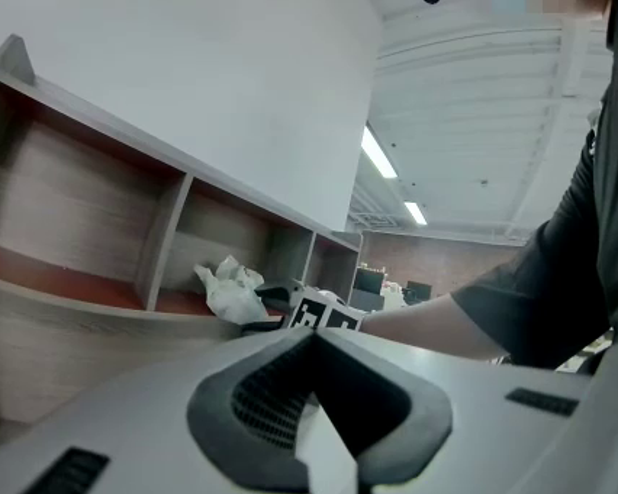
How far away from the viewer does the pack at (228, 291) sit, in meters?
Somewhere near 0.347 meters.
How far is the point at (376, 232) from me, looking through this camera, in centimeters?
Looks like 528.4 centimeters.
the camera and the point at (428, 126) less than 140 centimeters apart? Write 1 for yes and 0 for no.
0
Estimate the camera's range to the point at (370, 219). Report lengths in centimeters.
Approximately 490.5 centimeters.
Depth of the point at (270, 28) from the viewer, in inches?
About 17.5 inches from the camera.
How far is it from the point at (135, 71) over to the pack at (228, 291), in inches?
About 17.3 inches apart.
